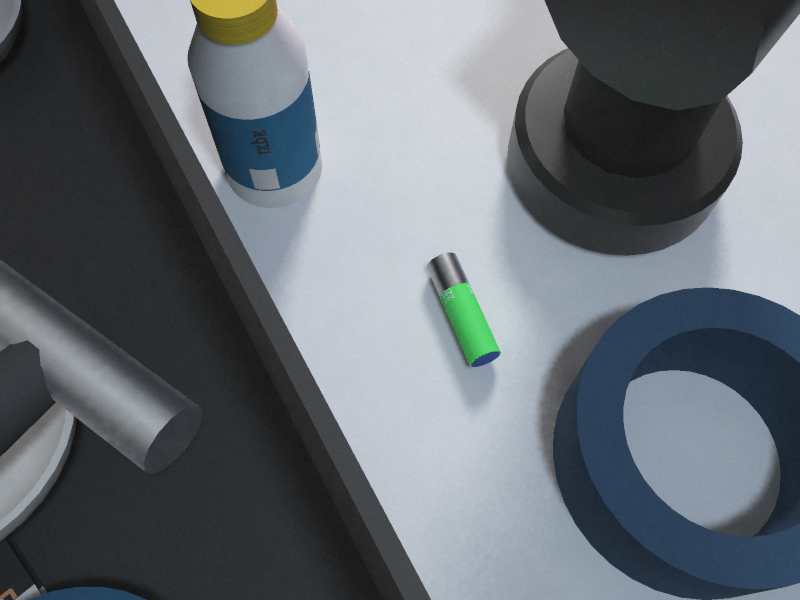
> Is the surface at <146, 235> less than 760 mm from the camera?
Yes.
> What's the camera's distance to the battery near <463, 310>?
343 mm.
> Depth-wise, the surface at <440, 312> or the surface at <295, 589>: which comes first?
The surface at <295, 589>.
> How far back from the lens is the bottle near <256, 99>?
308 mm.
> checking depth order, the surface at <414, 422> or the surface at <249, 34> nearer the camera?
The surface at <249, 34>.
